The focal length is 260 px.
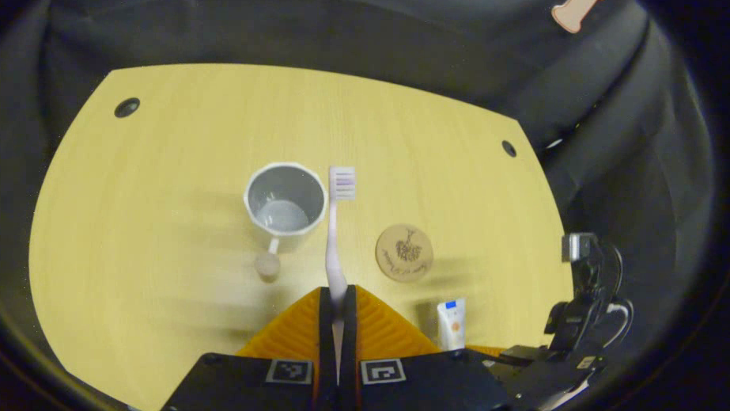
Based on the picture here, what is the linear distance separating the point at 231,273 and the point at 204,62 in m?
0.554

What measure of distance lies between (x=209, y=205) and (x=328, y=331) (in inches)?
11.46

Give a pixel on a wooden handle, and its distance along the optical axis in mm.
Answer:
(266, 264), 296 mm

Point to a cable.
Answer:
(629,317)

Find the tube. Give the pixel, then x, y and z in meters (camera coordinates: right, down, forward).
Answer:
[450,321], at (0.109, 0.162, 0.270)

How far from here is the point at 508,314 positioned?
0.394 metres

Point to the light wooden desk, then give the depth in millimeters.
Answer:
[156, 154], 298 millimeters

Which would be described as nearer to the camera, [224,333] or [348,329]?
[348,329]

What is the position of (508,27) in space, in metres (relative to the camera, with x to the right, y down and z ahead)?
(0.406, -0.498, 0.416)

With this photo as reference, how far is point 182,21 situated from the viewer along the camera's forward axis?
29.6cm

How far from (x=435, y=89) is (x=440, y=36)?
0.187 m

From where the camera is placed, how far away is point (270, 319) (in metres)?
0.273

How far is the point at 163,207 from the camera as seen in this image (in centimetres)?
27.4

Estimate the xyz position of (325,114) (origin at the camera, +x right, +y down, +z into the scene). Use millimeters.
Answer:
(-73, -199, 454)

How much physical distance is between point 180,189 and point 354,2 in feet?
1.780

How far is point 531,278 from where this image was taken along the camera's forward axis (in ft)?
1.475

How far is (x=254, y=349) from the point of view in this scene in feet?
0.257

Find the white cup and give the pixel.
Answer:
[285, 206]

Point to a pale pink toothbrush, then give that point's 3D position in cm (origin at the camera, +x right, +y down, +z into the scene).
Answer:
(335, 269), at (-1.7, 4.4, 14.8)

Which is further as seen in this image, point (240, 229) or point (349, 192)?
point (240, 229)

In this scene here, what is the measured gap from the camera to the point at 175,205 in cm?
28.3

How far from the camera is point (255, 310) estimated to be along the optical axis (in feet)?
0.893

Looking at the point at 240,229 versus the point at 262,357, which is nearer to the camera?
the point at 262,357
